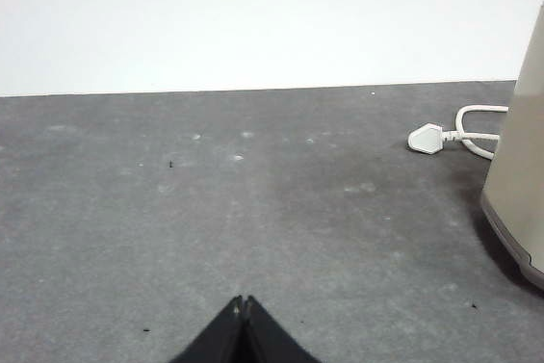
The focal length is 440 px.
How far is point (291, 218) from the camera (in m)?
0.391
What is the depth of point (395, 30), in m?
0.702
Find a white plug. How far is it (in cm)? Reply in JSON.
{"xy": [428, 137], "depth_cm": 50.4}
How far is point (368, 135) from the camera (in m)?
0.552
